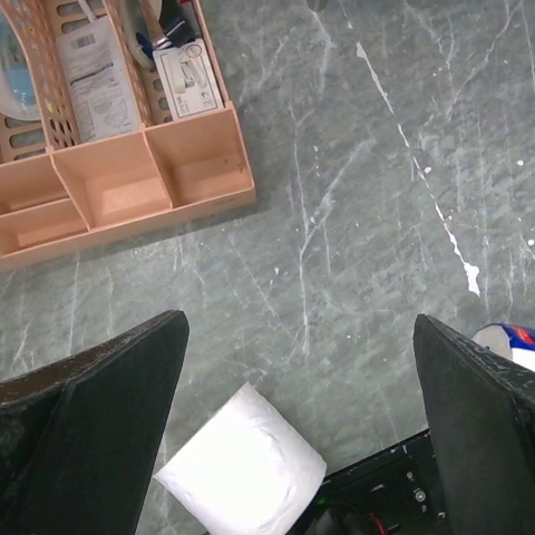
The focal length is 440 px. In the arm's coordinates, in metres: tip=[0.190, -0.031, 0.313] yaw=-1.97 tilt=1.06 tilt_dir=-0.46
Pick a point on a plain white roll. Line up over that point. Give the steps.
Plain white roll: at (246, 474)
Where the gripper would land: (292, 342)
Error right in the picture ≈ -0.037 m
Error up in the picture ≈ -0.102 m
Picture right, in the arm's axes = (cos(yaw), sin(yaw)) = (cos(-1.97), sin(-1.97)) = (-0.389, -0.921)
Picture up, in the arm's axes = (-sin(yaw), cos(yaw)) = (0.921, -0.389)
Move = error right × picture right + error up × picture up = -0.037 × (-0.389, -0.921) + (-0.102) × (0.921, -0.389) = (-0.080, 0.074) m
New position = tip + move = (0.190, -0.031) + (-0.080, 0.074) = (0.110, 0.043) m
Length of the move = √((-0.080)² + 0.074²) = 0.109 m
Lined up already (within 0.02 m)? 0.109 ≥ 0.02, so no
